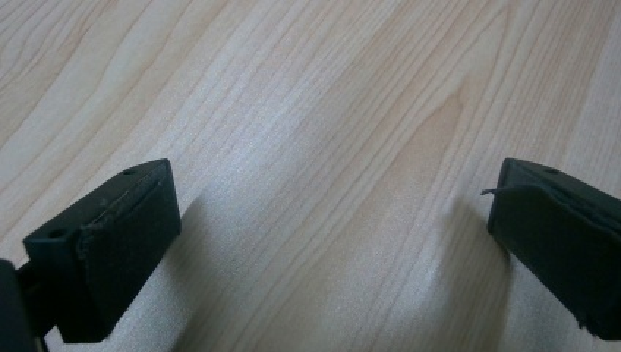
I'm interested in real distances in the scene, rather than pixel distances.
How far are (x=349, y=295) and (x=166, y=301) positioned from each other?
5.1cm

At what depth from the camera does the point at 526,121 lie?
11.0 cm

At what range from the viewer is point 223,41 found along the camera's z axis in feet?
0.406

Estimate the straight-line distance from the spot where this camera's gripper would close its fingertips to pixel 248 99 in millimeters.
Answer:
44

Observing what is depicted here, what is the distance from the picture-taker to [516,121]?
110 mm

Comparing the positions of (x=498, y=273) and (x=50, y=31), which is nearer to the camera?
(x=498, y=273)

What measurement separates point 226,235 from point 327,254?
30 mm

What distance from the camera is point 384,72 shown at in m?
0.117

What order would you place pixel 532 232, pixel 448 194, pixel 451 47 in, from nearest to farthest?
pixel 532 232, pixel 448 194, pixel 451 47

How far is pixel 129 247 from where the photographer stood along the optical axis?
0.217 ft

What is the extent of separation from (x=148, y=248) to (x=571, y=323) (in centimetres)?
11.1

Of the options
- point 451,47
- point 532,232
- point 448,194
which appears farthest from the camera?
point 451,47

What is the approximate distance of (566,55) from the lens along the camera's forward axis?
121 mm

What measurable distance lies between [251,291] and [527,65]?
12.7 cm

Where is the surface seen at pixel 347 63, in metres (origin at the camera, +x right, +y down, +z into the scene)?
(0.014, -0.042, 0.119)

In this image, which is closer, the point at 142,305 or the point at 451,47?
the point at 142,305

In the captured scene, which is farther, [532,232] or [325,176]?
[325,176]

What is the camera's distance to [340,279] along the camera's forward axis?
0.294ft

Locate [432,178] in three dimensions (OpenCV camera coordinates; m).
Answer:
(0.039, 0.001, 0.102)

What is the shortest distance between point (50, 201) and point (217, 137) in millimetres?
55

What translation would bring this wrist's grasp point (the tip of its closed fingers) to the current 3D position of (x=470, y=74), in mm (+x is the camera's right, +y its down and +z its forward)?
(50, -40, 6)

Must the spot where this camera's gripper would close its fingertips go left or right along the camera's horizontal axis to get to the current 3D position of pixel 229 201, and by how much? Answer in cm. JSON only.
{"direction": "left", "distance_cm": 3.5}

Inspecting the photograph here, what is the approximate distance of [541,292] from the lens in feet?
0.289

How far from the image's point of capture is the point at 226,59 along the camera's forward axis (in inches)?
4.73

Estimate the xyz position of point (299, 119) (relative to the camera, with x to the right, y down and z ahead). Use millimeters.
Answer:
(-4, -19, 110)

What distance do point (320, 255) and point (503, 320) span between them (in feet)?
0.172

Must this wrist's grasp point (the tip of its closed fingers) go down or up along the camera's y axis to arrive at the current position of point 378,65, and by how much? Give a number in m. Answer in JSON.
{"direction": "up", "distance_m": 0.043}
